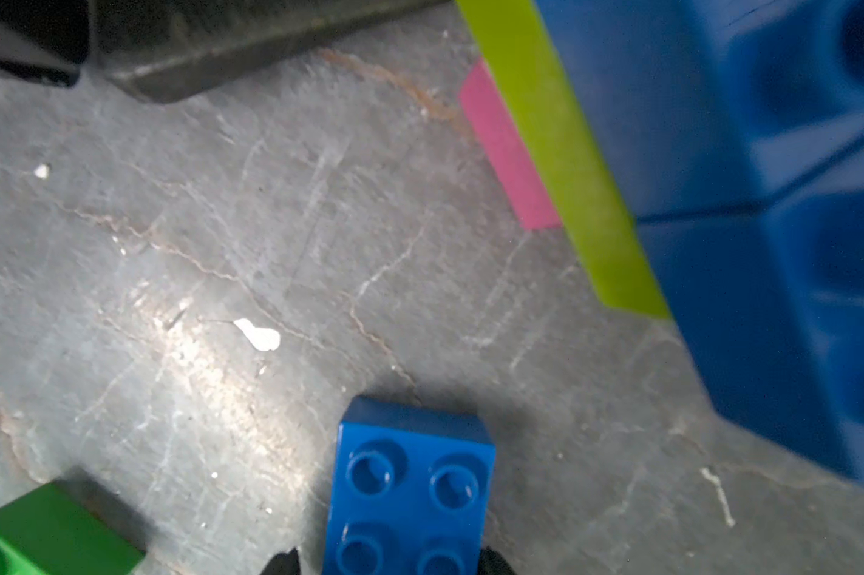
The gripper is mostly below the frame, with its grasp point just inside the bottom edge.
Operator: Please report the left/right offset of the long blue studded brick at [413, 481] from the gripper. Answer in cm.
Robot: 0.4 right
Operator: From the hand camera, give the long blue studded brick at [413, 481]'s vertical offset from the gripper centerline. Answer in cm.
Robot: 2.9 up
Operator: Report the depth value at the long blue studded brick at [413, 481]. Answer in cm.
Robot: 8.0
